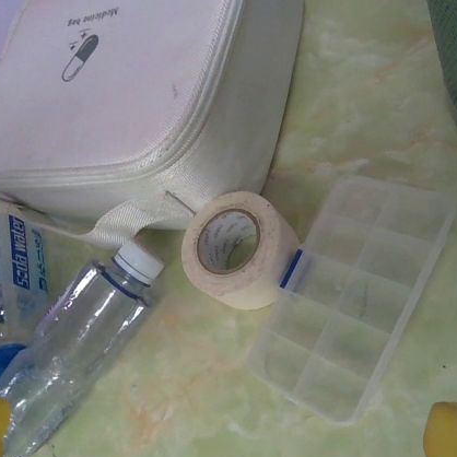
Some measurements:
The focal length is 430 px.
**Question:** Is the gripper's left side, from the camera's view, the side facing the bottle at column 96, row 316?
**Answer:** yes

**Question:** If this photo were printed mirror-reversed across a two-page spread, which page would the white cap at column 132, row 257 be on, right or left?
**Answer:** right

